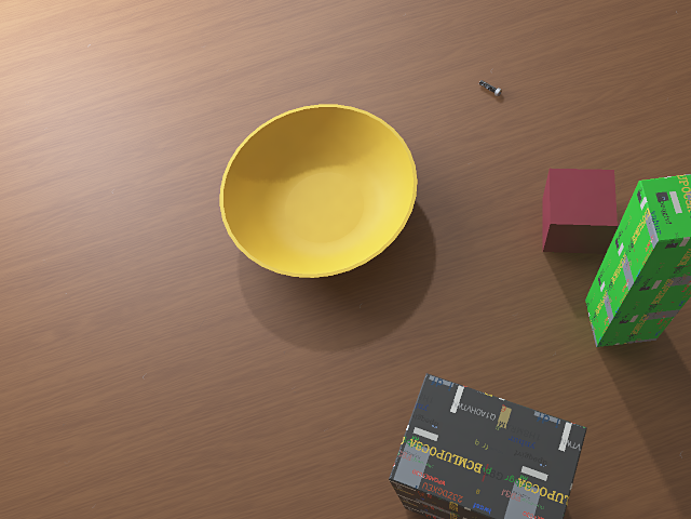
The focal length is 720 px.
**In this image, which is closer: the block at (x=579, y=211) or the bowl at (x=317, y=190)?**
block

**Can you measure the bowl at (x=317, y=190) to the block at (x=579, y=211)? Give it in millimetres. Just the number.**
231

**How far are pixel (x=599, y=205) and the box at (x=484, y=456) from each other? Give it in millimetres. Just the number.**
256

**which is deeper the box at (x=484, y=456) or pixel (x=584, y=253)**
pixel (x=584, y=253)

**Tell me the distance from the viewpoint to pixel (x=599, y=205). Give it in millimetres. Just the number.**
558

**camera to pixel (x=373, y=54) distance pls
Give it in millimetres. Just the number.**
717

